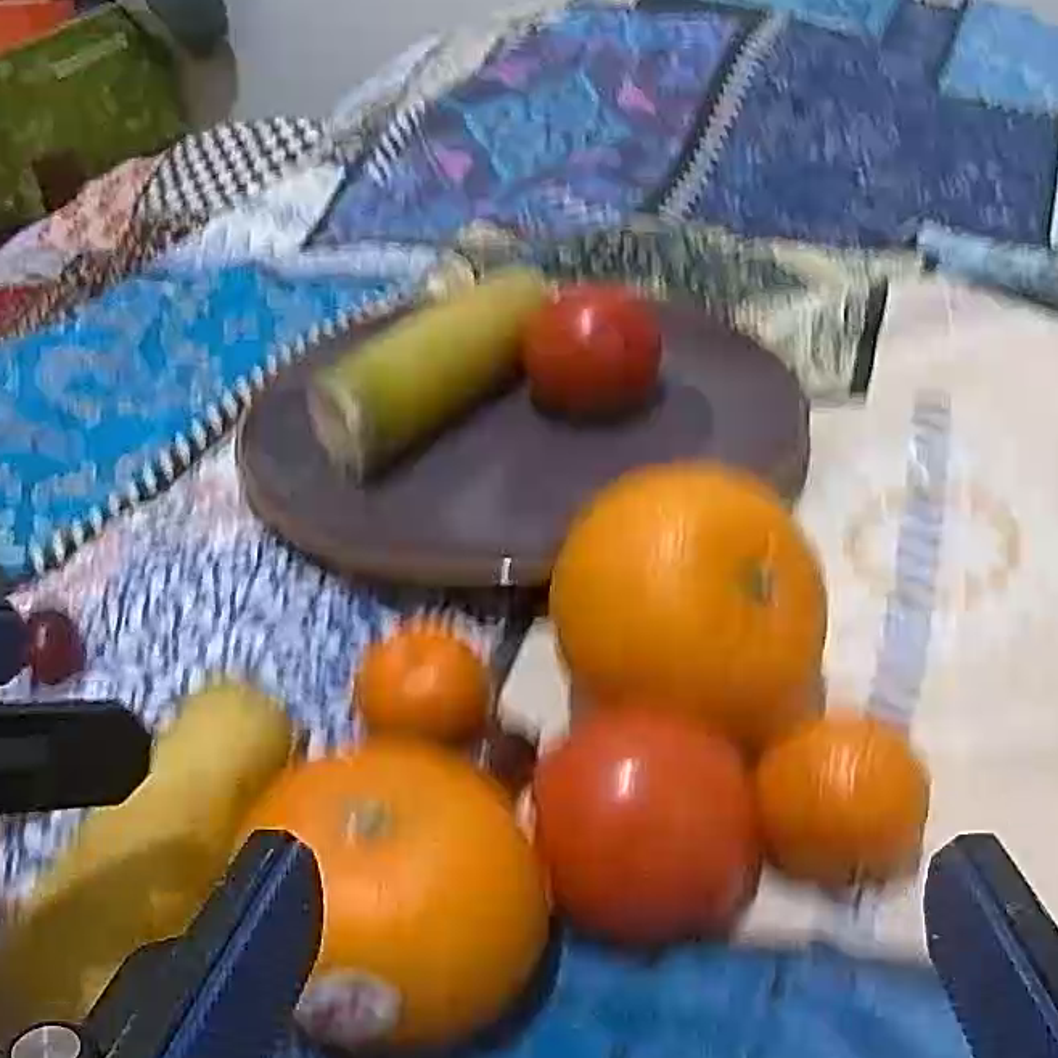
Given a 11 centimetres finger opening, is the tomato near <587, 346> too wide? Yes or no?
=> No.
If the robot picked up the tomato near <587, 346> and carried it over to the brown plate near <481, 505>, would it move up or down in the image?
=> Down.
